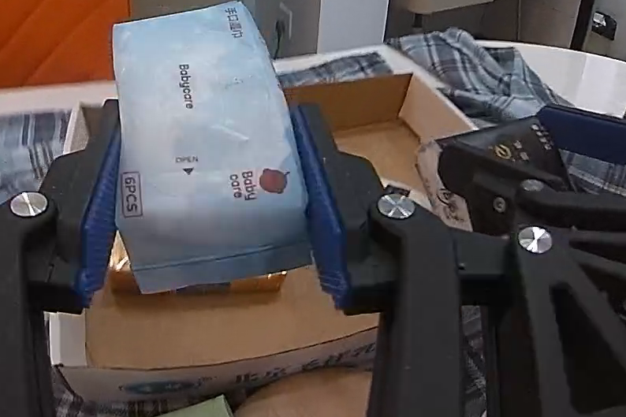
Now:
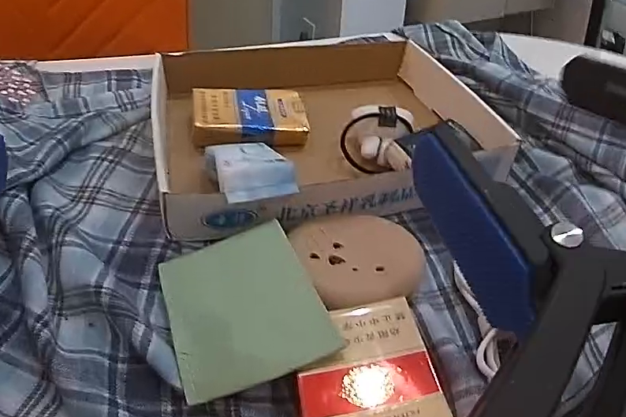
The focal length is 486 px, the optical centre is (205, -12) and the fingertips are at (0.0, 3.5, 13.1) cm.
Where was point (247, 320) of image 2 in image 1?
out of view
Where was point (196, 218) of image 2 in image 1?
[112, 387]
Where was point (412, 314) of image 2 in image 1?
out of view
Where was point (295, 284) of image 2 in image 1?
out of view
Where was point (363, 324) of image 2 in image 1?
out of view
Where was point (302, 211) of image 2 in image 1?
[267, 374]
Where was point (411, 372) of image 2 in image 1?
out of view
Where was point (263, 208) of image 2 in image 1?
[208, 378]
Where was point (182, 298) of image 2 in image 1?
out of view
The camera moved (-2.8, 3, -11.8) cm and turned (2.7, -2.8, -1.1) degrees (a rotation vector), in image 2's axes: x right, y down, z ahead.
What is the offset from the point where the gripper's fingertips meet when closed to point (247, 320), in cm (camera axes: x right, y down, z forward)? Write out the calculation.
In image 1: out of view, so can't triangulate
Depth ≈ 18.0 cm
Right of the camera ≈ 1.9 cm
Down from the camera ≈ 14.9 cm
Offset = (right, down, depth) - fingertips = (1.9, 14.9, 18.0) - (0.0, 3.5, 13.1) = (1.9, 11.4, 4.9) cm
Would the fingertips close on that exact spot? no
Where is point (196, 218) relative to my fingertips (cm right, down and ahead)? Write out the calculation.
In image 1: (112, 387)
Lens distortion: too large to triangulate
Depth ≈ 24.9 cm
Right of the camera ≈ -0.5 cm
Down from the camera ≈ 12.8 cm
Offset = (right, down, depth) - fingertips = (-0.5, 12.8, 24.9) - (0.0, 3.5, 13.1) = (-0.5, 9.3, 11.8) cm
Would the fingertips close on that exact spot? no
